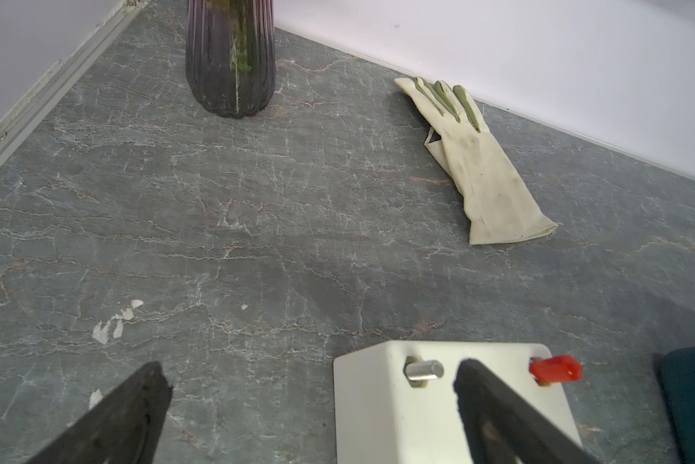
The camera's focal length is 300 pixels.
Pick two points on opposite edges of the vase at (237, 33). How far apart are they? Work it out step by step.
Actual span ~ 8.6 cm
Edge pixels: (187, 33), (273, 33)
Span in pixels = 273 - 187 = 86 px
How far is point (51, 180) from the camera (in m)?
0.28
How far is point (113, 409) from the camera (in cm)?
7.3
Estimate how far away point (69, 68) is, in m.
0.34
